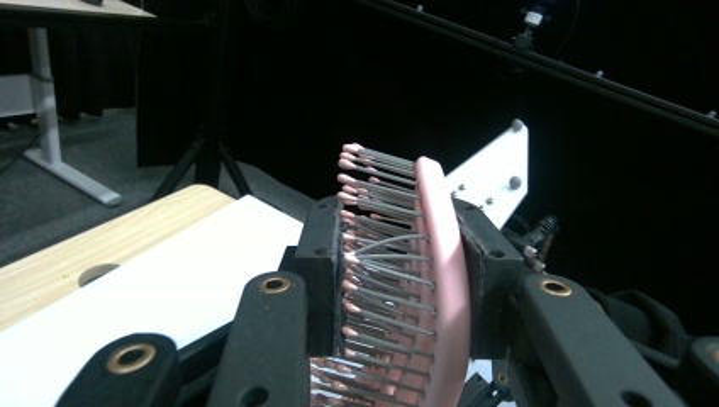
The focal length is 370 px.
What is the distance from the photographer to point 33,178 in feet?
4.85

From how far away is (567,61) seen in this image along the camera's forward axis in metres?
1.08

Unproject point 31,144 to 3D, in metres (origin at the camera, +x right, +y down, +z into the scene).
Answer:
(-1.449, -0.259, 1.612)

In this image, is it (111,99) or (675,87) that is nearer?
(675,87)

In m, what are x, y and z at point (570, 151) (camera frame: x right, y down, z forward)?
(0.669, -0.165, 1.159)

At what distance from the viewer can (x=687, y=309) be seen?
116.7cm

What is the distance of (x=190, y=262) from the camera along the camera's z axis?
1.532 ft

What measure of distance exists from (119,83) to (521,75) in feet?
6.81

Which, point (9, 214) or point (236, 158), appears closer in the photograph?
point (9, 214)

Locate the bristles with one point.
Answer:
[382,255]

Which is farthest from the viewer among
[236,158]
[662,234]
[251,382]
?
[236,158]

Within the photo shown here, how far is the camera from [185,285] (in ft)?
1.43

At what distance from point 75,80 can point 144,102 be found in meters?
0.68

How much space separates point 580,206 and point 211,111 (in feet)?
4.62

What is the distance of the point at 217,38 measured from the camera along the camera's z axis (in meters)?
1.35

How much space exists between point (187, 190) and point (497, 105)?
3.254ft

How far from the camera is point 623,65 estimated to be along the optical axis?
1029 mm

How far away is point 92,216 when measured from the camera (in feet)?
4.63
